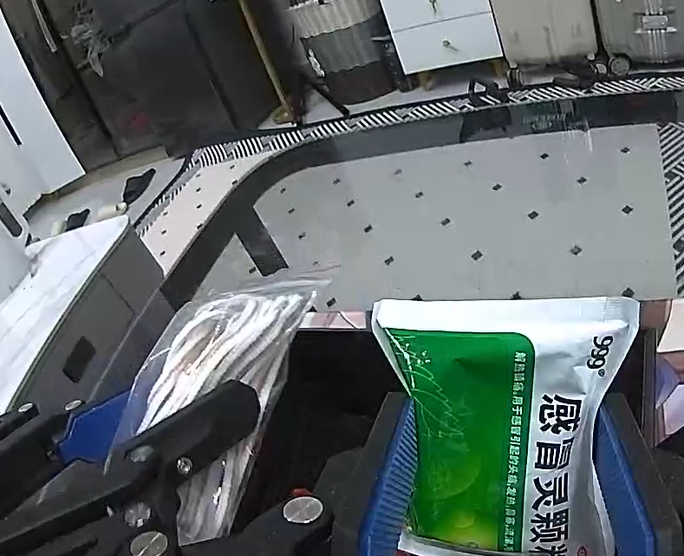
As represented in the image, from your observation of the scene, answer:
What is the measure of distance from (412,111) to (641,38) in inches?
30.00

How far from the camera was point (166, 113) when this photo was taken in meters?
2.220

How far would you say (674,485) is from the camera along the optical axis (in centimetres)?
7.0

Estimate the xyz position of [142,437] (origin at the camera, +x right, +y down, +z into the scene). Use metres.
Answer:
(-0.059, 0.043, 0.139)

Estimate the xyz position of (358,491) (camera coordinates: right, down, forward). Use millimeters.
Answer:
(1, 36, 86)

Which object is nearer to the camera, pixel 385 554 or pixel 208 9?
pixel 385 554

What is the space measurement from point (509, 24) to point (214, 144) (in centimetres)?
132.1

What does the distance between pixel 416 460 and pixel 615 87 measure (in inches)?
60.17

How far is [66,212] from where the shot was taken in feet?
8.934

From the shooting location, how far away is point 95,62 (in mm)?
2232

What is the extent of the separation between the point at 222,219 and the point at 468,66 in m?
1.371

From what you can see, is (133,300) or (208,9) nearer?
(133,300)

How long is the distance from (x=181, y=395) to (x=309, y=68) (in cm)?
203.2

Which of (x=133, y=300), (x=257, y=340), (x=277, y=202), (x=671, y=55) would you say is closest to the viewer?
(x=257, y=340)

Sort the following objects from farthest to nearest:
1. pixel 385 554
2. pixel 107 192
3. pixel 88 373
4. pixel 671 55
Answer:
pixel 107 192
pixel 671 55
pixel 88 373
pixel 385 554

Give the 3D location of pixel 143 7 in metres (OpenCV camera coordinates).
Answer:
(-0.874, -1.038, 1.845)

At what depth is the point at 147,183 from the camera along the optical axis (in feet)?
7.531

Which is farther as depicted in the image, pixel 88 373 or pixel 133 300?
pixel 133 300

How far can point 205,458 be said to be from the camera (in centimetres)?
14.2

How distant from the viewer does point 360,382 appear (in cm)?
25.2

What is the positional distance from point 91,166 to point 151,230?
132.0 cm

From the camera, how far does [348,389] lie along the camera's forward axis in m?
0.262

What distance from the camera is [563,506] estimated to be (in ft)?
0.369
